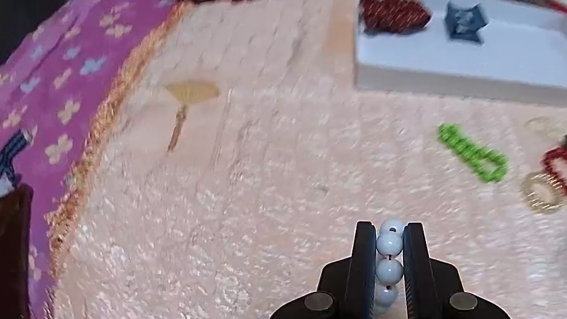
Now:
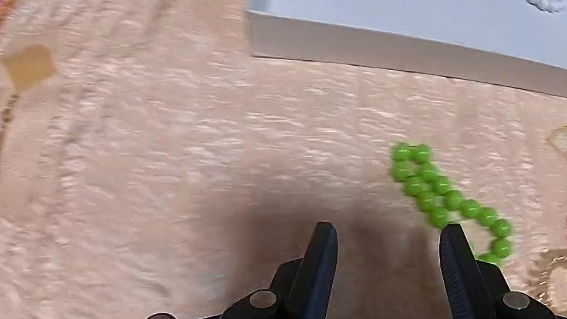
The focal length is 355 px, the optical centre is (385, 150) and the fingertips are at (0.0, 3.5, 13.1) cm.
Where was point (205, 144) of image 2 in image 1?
[339, 129]
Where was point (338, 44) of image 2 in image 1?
[404, 80]
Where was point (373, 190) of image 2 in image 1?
[430, 146]
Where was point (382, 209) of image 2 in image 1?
[436, 154]
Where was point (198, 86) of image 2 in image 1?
[328, 102]
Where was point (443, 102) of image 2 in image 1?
[463, 108]
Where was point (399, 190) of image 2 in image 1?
[444, 146]
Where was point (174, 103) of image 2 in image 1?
[315, 110]
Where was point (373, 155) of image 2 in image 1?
[428, 131]
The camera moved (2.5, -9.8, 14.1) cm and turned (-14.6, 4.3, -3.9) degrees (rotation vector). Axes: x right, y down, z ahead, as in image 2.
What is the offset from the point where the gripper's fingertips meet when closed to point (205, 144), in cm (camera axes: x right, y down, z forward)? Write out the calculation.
Match in image 1: (339, 129)
Lens distortion: noticeable, but triangulation still works here
With the camera's turn undone = (339, 129) rotated by (14.6, -4.3, 3.9) degrees = (313, 30)
Parallax in y = 30 - 144 = -114 px
Pixels from centre = 30 - 150 = -120 px
Depth = (focal length * move down - pixels from centre * move ahead) / parallax = (355 * (-9.8) - (-120) * 14.1) / (-114) = (-3479 - (-1692)) / (-114) = -1787 / (-114) = 15.7 cm
Right of the camera ≈ -8.8 cm
Down from the camera ≈ -0.3 cm
Offset = (right, down, depth) - fingertips = (-8.8, -0.3, 15.7) - (0.0, 3.5, 13.1) = (-8.8, -3.8, 2.6) cm
Between the fingers? no
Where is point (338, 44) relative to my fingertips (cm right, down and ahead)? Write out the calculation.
Match in image 1: (404, 80)
Lens distortion: small
With the camera's turn undone = (404, 80) rotated by (14.6, -4.3, 3.9) degrees = (386, -20)
Parallax in y = -20 - 44 = -64 px
Pixels from centre = -20 - 150 = -170 px
Depth = (focal length * move down - pixels from centre * move ahead) / parallax = (355 * (-9.8) - (-170) * 14.1) / (-64) = (-3479 - (-2397)) / (-64) = -1082 / (-64) = 16.9 cm
Right of the camera ≈ -2.3 cm
Down from the camera ≈ -5.2 cm
Offset = (right, down, depth) - fingertips = (-2.3, -5.2, 16.9) - (0.0, 3.5, 13.1) = (-2.3, -8.7, 3.8) cm
Between the fingers? no
